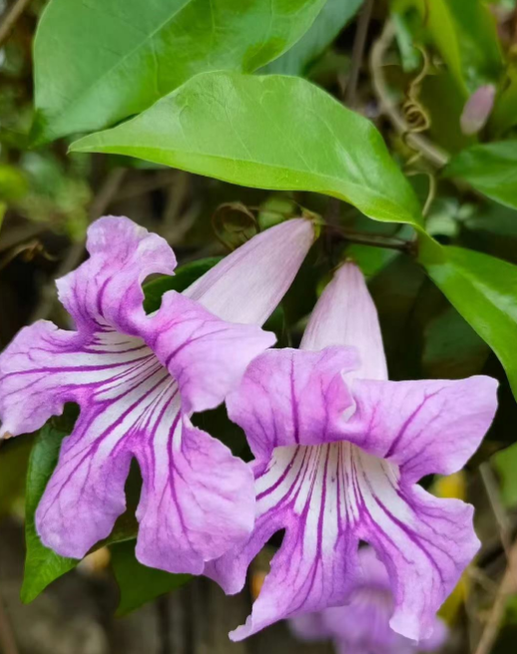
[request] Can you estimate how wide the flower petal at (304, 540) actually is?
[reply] 2.4cm
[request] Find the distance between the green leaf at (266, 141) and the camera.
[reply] 24.5cm
